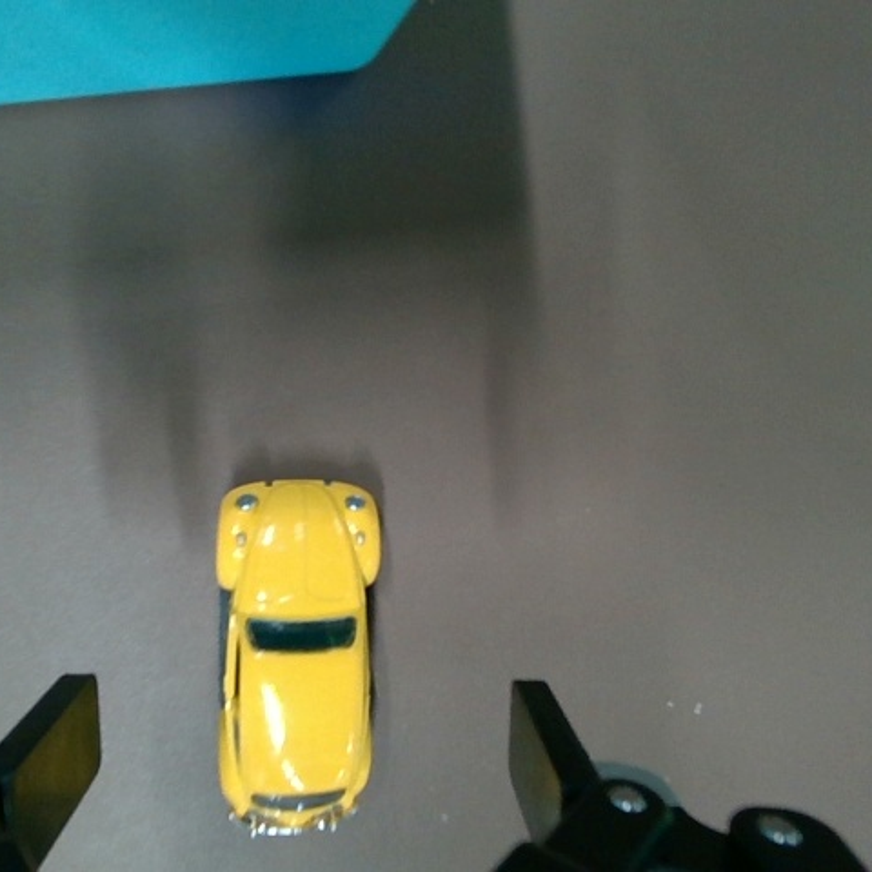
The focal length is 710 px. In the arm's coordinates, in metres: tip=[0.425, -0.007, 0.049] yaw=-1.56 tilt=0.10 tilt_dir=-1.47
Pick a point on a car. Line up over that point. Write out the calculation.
Car: at (298, 545)
Going straight down, the gripper lands at: (305, 640)
Error right in the picture ~ -0.001 m
Error up in the picture ~ 0.025 m
Picture right, in the arm's axes = (cos(yaw), sin(yaw)) = (cos(-1.56), sin(-1.56)) = (0.011, -1.000)
Picture up, in the arm's axes = (-sin(yaw), cos(yaw)) = (1.000, 0.011)
Move = error right * picture right + error up * picture up = -0.001 * (0.011, -1.000) + 0.025 * (1.000, 0.011) = (0.025, 0.001) m
Target = tip + move = (0.425, -0.007) + (0.025, 0.001) = (0.450, -0.006) m
Distance to move = sqrt(0.025**2 + 0.001**2) = 0.025 m
Lined up already (within 0.02 m)? 0.025 >= 0.02, so no
